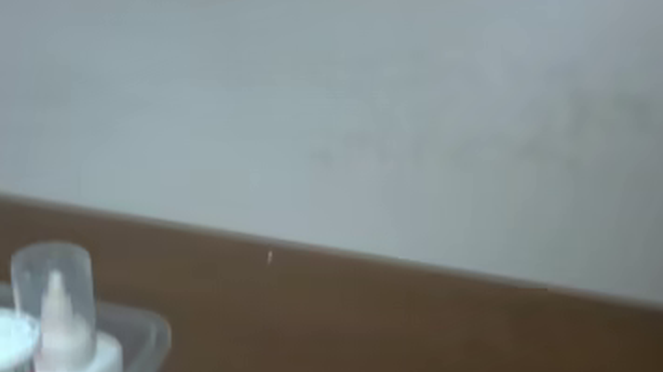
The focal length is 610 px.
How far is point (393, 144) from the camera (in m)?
0.577
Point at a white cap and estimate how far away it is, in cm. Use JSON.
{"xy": [67, 333], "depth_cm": 24.5}
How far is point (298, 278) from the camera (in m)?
0.572
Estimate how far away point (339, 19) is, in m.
0.540
